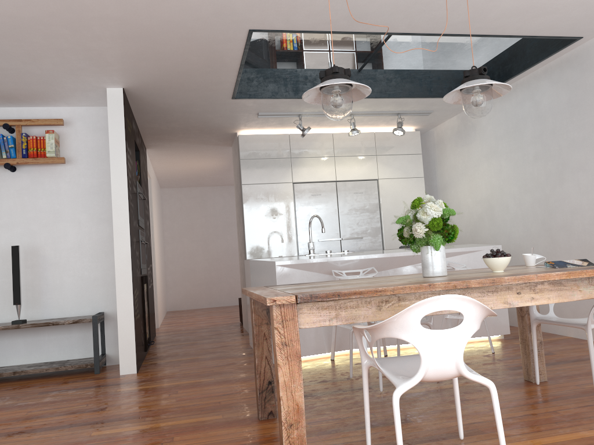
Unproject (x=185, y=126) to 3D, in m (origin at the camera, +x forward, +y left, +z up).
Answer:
(6.00, 1.30, 1.12)

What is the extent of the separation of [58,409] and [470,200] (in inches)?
190

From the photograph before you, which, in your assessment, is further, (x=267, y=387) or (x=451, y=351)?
(x=267, y=387)

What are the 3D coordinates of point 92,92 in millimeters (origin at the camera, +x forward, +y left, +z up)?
(4652, 1849, 1172)

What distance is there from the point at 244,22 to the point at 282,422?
2599 millimetres

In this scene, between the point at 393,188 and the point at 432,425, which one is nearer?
the point at 432,425

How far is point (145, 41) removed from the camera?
3.67 m

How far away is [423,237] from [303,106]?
10.3 feet

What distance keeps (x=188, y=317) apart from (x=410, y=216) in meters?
6.76

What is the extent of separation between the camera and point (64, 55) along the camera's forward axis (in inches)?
150

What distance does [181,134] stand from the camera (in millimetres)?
6355

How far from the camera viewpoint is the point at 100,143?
502 centimetres

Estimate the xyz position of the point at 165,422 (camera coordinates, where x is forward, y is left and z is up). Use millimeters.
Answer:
(2951, 757, -1150)

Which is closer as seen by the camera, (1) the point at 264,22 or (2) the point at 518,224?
(1) the point at 264,22

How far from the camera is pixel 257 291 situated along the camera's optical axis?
257cm

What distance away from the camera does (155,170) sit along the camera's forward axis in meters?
8.57

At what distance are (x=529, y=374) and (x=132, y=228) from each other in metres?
3.40

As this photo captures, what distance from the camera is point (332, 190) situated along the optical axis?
6.50 m

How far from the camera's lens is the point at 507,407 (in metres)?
2.78

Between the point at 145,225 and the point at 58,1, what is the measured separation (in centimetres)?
342

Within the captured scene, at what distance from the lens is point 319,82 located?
17.3ft

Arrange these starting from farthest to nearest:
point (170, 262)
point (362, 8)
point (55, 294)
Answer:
1. point (170, 262)
2. point (55, 294)
3. point (362, 8)

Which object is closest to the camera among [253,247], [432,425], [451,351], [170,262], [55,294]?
[451,351]
